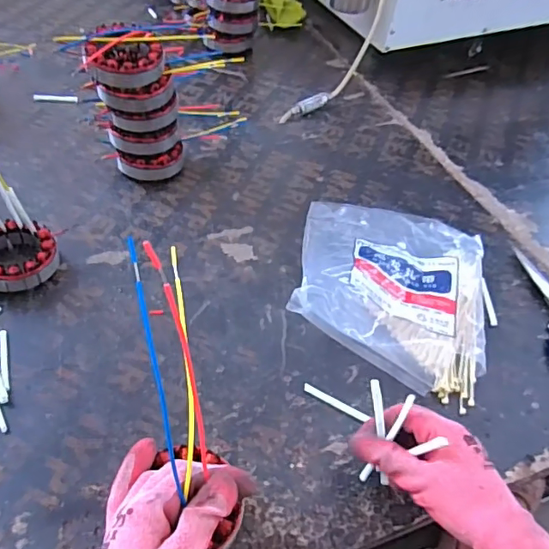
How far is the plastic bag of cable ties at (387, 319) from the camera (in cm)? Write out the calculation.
Endpoints: (287, 302), (485, 345)
Physical size ~ 21.4 cm
Size in the image = sqrt((485 - 287)**2 + (345 - 302)**2) = 203 px
Focal length ~ 520 px
Distance = focal length * physical size / size in the image = 520 * 21.4 / 203 = 54.8 cm
